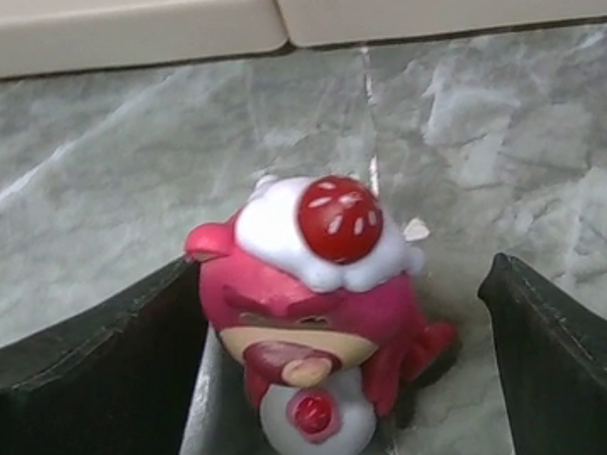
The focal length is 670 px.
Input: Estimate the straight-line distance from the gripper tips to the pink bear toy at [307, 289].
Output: My estimate: 4.7 cm.
